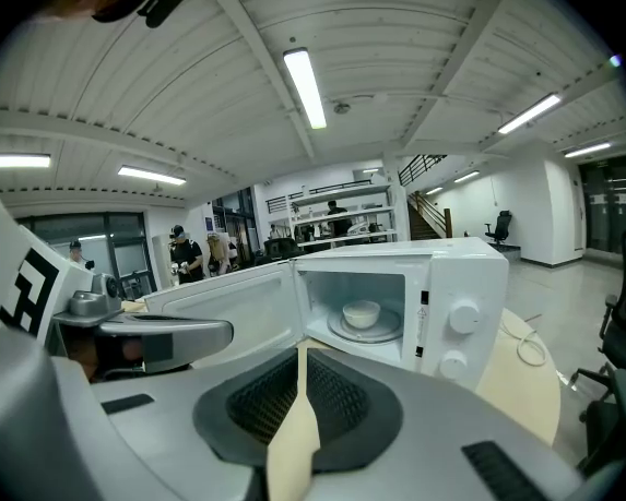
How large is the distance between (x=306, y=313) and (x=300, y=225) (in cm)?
282.8

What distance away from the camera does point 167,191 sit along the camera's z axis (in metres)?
3.049

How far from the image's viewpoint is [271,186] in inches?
225.98

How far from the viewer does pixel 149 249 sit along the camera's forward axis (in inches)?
111.92

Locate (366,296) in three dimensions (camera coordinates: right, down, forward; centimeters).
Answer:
(20.0, 16.7, 58.6)

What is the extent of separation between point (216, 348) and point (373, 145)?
3.958 metres

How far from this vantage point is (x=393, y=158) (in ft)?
10.005

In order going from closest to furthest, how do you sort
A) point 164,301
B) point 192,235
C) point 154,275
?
1. point 164,301
2. point 154,275
3. point 192,235

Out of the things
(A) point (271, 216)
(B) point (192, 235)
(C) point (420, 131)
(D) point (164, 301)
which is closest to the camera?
(D) point (164, 301)

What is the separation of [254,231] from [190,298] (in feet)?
19.242

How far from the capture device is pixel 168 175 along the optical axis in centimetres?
201.7

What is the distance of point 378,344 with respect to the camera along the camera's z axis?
1.088 ft

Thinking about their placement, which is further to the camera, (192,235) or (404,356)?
(192,235)

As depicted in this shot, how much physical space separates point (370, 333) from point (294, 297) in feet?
0.741

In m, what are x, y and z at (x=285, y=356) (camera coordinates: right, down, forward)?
(-0.016, 0.065, 0.088)

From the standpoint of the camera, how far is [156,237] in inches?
111.68

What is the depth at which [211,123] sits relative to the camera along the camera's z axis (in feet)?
5.772

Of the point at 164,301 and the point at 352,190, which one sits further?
the point at 352,190

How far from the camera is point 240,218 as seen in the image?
5.411 m

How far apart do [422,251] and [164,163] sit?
3590 mm

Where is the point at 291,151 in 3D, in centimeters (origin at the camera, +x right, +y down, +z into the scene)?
(-41.0, -198.0, 305.8)

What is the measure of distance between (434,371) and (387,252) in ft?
0.678
